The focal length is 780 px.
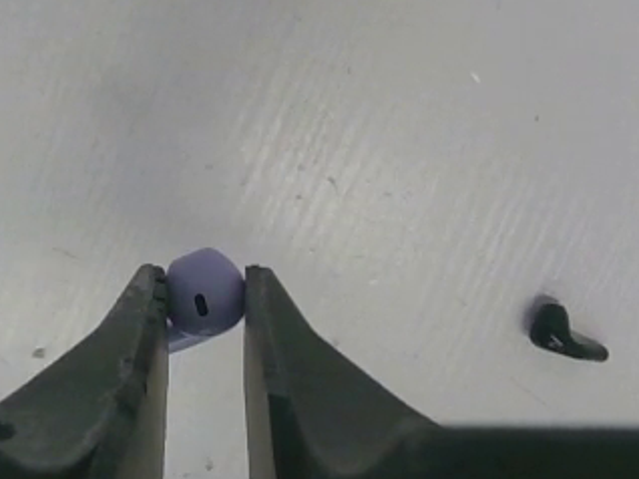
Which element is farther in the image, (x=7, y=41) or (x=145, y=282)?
(x=7, y=41)

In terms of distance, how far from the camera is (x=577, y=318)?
29.2cm

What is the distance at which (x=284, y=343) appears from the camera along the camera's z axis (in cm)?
10.4

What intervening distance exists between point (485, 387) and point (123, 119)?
159 millimetres

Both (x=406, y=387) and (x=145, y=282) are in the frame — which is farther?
(x=406, y=387)

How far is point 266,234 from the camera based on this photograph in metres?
0.261

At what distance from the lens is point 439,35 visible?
0.837 ft

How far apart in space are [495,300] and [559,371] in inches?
1.48

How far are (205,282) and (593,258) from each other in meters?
0.185

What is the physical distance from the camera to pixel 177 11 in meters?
0.237

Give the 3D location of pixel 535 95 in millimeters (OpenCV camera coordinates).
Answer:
(71, -48, 267)

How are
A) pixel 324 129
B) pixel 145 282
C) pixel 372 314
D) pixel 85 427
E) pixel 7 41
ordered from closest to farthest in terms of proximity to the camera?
pixel 85 427 < pixel 145 282 < pixel 7 41 < pixel 324 129 < pixel 372 314

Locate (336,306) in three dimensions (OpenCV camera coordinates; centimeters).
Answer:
(0.5, 2.3, 27.3)

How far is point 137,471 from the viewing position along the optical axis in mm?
72

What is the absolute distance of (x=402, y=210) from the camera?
269 millimetres

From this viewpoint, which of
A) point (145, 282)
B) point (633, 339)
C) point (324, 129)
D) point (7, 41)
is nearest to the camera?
point (145, 282)

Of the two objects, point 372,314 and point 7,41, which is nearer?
point 7,41

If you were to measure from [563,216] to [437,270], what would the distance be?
4.7 cm

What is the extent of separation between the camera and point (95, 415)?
3.05 inches

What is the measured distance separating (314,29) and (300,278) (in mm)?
83

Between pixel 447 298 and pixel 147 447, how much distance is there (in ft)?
0.686

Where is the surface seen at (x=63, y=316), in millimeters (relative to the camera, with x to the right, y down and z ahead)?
(-86, 26, 255)

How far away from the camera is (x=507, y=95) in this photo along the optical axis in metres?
0.265
